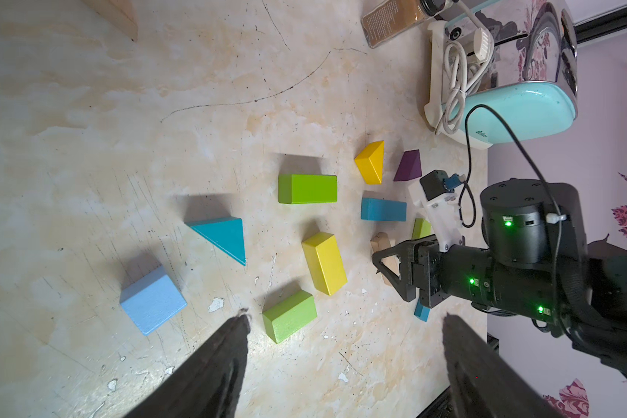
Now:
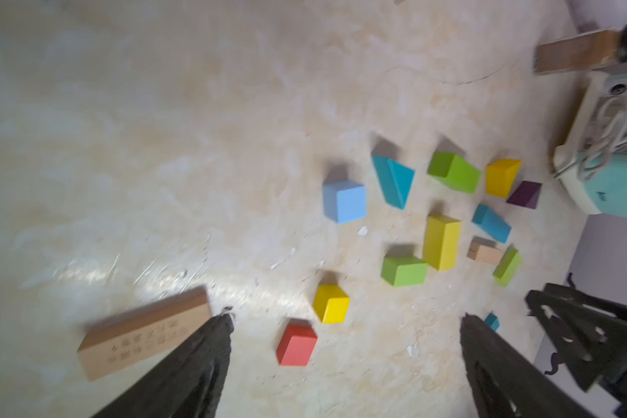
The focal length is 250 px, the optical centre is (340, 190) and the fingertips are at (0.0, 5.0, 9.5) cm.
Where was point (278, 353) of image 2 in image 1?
out of view
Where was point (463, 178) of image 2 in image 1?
[320, 190]
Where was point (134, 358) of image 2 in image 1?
out of view
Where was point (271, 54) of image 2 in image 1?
out of view
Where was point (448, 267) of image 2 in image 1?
[342, 282]
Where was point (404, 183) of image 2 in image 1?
[229, 240]
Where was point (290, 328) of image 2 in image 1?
out of view
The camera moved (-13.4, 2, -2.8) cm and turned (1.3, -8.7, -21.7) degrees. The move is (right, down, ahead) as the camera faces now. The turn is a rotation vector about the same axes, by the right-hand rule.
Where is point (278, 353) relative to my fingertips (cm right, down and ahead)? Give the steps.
Same point in image 1: out of view, so can't triangulate
Depth by eye ≈ 24.3 cm
Right of the camera ≈ -6.0 cm
Down from the camera ≈ 14.9 cm
From the fingertips = (right, down, depth) − fingertips = (-6.0, 14.9, 24.3) − (0.0, 5.0, 9.5) = (-6.0, 9.9, 14.8) cm
Would closing now pinch that exact spot? no
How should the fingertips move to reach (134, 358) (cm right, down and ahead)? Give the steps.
Same point in image 1: out of view, so can't triangulate
Depth by eye ≈ 17.6 cm
Right of the camera ≈ -14.6 cm
Down from the camera ≈ 11.2 cm
From the fingertips = (right, down, depth) − fingertips = (-14.6, 11.2, 17.6) − (0.0, 5.0, 9.5) = (-14.6, 6.2, 8.1) cm
Would closing now pinch that exact spot? no
